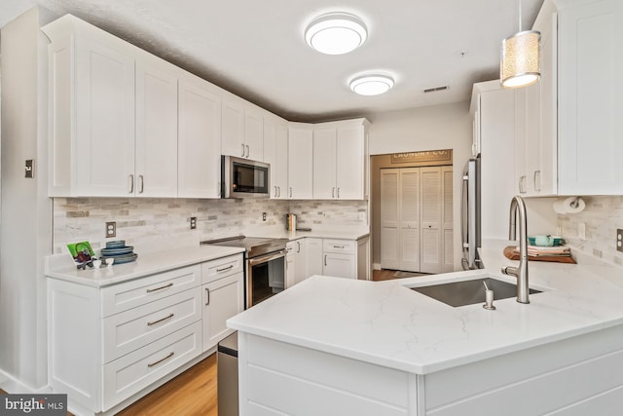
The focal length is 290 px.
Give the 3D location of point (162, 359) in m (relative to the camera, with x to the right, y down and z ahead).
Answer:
(-1.00, 1.02, 1.97)

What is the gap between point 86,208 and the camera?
6.68 ft

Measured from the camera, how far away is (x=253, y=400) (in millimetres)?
1041

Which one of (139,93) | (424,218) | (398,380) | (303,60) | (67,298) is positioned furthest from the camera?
(424,218)

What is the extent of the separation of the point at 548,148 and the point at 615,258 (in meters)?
0.71

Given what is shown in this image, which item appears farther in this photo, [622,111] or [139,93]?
[139,93]

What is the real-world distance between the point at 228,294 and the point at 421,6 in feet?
8.28

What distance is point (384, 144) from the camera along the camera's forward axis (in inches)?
161

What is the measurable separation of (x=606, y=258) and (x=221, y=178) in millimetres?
2878

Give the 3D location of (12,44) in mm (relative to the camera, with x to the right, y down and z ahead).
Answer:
(-2003, -1094, 1963)

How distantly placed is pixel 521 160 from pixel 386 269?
137 inches

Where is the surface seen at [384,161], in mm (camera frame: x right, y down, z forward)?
(1329, -857, 5379)

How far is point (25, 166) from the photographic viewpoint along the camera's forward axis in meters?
1.87

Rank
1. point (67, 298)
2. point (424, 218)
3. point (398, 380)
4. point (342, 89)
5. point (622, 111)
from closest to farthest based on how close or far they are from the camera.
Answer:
1. point (398, 380)
2. point (622, 111)
3. point (67, 298)
4. point (342, 89)
5. point (424, 218)

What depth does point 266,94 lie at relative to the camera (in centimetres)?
337

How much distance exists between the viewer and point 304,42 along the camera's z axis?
88.5 inches

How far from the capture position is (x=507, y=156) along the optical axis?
2.55m

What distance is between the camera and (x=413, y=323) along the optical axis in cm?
101

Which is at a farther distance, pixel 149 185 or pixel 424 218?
pixel 424 218

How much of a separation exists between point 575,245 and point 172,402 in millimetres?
2957

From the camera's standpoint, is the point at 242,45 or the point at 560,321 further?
the point at 242,45

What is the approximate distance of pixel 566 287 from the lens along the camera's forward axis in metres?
1.42

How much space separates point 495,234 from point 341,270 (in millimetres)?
1718
